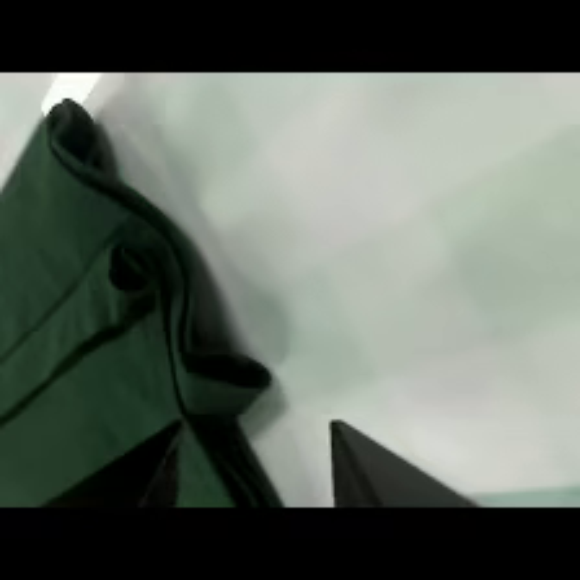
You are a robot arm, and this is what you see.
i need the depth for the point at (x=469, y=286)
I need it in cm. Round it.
16
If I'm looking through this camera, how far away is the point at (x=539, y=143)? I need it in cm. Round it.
14
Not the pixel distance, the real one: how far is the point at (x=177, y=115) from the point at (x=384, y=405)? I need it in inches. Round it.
5
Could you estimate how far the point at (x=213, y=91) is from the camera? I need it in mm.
199
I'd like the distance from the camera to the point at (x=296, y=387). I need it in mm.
220
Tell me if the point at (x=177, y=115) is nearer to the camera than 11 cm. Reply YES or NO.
NO
